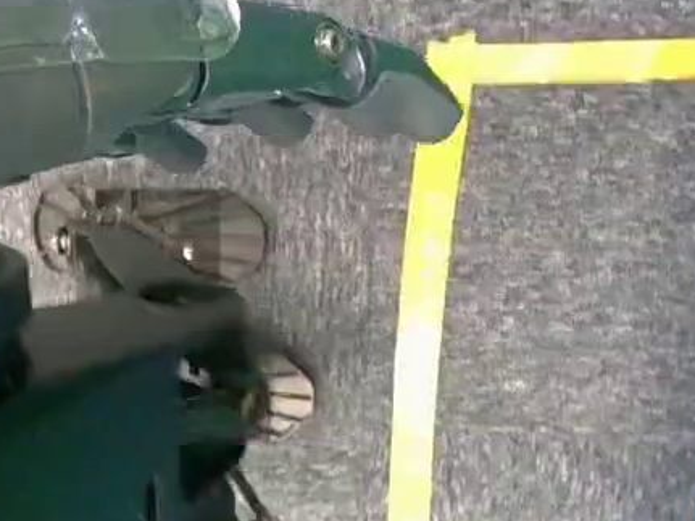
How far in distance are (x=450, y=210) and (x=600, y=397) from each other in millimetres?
248

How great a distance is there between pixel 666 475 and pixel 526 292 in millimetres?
252

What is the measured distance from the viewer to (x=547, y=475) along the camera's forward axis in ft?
2.368

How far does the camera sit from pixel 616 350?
2.276 ft

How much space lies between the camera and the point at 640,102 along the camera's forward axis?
645 millimetres

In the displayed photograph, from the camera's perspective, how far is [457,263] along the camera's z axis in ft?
2.219

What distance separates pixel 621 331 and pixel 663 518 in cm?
21.8

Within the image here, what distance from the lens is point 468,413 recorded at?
707 millimetres

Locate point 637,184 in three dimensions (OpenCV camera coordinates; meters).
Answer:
(0.270, -0.070, 0.660)

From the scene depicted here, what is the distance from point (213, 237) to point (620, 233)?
0.387m

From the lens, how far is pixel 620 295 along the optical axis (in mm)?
682

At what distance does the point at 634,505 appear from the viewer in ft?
2.393

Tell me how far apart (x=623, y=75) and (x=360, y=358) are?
0.359 metres

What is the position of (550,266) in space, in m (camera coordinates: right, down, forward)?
(0.195, 0.007, 0.677)

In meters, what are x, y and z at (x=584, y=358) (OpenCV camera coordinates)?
(0.235, 0.099, 0.696)

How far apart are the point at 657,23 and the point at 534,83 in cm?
11.6

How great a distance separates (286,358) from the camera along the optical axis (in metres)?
0.688

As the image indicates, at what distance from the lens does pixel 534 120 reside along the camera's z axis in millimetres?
649
